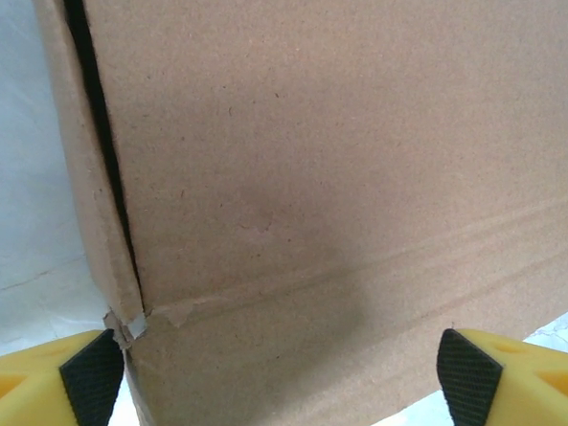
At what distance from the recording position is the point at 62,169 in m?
0.113

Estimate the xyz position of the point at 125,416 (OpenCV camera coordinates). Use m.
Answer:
(-0.053, 0.069, 0.125)

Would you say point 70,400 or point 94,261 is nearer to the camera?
point 70,400

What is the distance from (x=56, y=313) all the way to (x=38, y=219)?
0.029 meters

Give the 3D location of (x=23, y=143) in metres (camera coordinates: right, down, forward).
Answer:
(-0.077, -0.021, 0.108)

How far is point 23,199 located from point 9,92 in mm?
31

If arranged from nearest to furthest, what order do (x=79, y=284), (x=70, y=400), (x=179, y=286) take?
(x=70, y=400) < (x=179, y=286) < (x=79, y=284)

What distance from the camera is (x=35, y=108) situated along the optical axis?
0.357 ft

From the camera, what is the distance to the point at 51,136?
0.111 m

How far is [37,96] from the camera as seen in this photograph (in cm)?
10.9

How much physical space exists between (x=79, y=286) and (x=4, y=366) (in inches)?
1.89

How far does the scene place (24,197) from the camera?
109 mm

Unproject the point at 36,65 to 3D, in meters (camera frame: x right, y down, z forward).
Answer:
(-0.073, -0.044, 0.108)

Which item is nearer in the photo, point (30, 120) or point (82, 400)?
point (82, 400)

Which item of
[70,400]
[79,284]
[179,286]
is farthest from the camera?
[79,284]

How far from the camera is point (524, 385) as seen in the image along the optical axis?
0.209ft

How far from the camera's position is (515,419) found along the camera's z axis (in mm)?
66

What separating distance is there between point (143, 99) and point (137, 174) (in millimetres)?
17

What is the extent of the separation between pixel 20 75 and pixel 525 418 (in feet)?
0.477

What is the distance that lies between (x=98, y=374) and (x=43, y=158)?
67mm

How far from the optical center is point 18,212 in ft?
0.354

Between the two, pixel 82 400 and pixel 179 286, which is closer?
pixel 82 400

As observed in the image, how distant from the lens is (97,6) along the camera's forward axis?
7.4 centimetres
